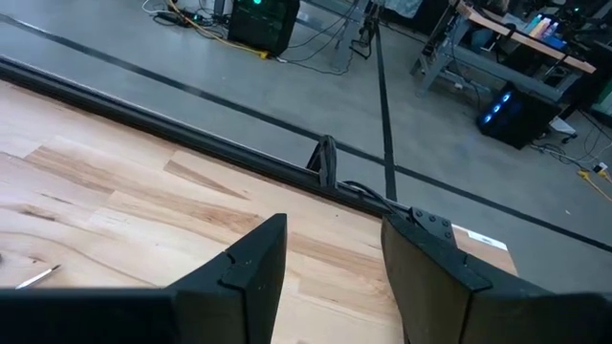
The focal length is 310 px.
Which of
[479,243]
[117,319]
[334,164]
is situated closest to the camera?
[117,319]

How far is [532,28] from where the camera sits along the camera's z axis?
279.0 centimetres

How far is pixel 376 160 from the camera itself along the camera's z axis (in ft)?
6.926

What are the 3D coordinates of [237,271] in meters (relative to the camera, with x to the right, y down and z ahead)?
(-0.014, 0.020, 0.065)

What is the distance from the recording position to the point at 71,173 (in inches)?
12.32

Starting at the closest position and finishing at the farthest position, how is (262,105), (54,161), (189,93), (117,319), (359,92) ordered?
(117,319), (54,161), (189,93), (262,105), (359,92)

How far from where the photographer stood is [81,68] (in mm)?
1770

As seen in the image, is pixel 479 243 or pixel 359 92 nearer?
pixel 479 243

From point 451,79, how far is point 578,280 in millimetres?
2251

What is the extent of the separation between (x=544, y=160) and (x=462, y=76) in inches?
47.43

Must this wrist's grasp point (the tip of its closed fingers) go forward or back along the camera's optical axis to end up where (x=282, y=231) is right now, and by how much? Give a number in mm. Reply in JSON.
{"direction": "back", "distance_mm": 18}

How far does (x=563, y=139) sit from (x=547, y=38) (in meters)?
1.467

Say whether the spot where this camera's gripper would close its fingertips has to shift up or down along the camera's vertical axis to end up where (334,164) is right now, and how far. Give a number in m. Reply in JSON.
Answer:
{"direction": "up", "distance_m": 0.031}

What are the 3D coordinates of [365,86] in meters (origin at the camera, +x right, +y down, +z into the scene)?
(0.561, -0.831, 2.940)

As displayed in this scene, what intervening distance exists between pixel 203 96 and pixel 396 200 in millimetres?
1367

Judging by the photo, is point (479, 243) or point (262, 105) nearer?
point (479, 243)

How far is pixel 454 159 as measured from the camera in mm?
2523

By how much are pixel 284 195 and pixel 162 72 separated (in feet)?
6.490

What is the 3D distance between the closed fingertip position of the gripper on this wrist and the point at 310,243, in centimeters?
25.3

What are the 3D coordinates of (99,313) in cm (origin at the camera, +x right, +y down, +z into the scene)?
(-2.4, 1.6, 3.6)

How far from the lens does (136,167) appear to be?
0.345 m

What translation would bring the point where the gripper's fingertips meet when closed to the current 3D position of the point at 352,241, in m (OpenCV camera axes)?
(0.045, 0.063, 0.269)

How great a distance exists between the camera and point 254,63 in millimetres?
2526

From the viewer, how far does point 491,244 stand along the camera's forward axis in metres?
0.468

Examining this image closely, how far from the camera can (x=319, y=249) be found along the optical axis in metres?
0.353

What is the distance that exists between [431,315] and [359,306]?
268mm

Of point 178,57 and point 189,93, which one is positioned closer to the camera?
point 189,93
